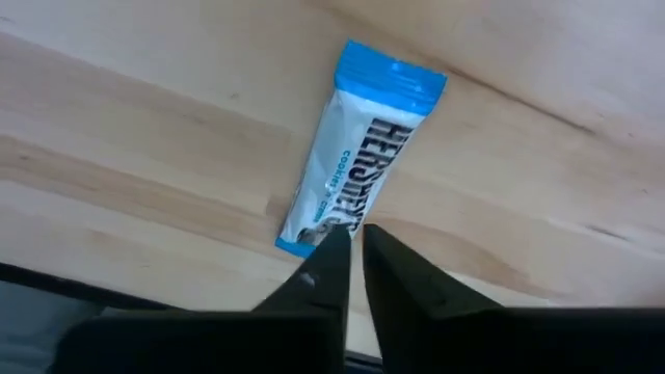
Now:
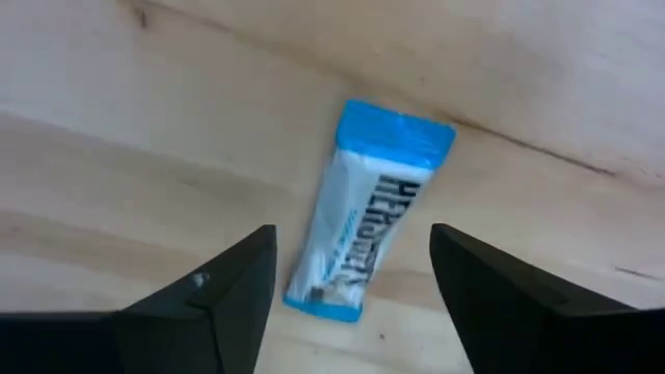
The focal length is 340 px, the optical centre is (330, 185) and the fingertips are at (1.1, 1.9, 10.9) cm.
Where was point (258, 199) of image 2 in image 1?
[258, 142]
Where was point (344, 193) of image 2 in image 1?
[338, 133]
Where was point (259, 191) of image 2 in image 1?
[259, 133]
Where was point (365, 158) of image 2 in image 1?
[360, 100]
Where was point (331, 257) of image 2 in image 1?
[323, 199]
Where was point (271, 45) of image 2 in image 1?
out of view
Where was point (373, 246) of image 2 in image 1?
[364, 189]
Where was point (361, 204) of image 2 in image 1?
[353, 145]
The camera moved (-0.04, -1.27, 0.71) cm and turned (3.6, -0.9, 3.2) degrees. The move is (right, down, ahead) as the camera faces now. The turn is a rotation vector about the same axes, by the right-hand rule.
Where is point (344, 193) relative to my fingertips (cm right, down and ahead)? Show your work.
In image 1: (338, 133)
Lens distortion: small
Without the rotation = (338, 133) rotated by (-3.6, 0.9, -3.2) degrees = (341, 154)
Shift in y = 154 - 193 = -39 px
Pixels from centre = 154 - 185 = -31 px
Depth = (focal length * move down - pixels from centre * move ahead) / shift = (340 * (-1.27) - (-31) * 0.71) / (-39) = (-431.8 - (-22.01)) / (-39) = -409.79 / (-39) = 10.5 cm
Right of the camera = (x - centre x) * depth / focal length = (344 - 330) * 10.5 / 340 = 0.4 cm
Down from the camera = (y - centre y) * depth / focal length = (193 - 185) * 10.5 / 340 = 0.2 cm
From the fingertips = (right, down, depth) - fingertips = (0.4, 0.2, 10.5) - (1.1, 1.9, 10.9) = (-0.7, -1.7, -0.4) cm
Between the fingers? maybe
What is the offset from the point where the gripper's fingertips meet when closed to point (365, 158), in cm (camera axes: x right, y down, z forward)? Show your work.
In image 1: (360, 100)
Lens distortion: small
Without the rotation = (360, 100) rotated by (-3.6, 0.9, -3.2) degrees = (361, 121)
Shift in y = 121 - 158 = -37 px
Pixels from centre = 121 - 185 = -64 px
Depth = (focal length * move down - pixels from centre * move ahead) / shift = (340 * (-1.27) - (-64) * 0.71) / (-37) = (-431.8 - (-45.44)) / (-37) = -386.36 / (-37) = 10.4 cm
Right of the camera = (x - centre x) * depth / focal length = (365 - 330) * 10.4 / 340 = 1.1 cm
Down from the camera = (y - centre y) * depth / focal length = (158 - 185) * 10.4 / 340 = -0.8 cm
From the fingertips = (right, down, depth) - fingertips = (1.1, -0.8, 10.4) - (1.1, 1.9, 10.9) = (0.0, -2.7, -0.5) cm
Between the fingers? no
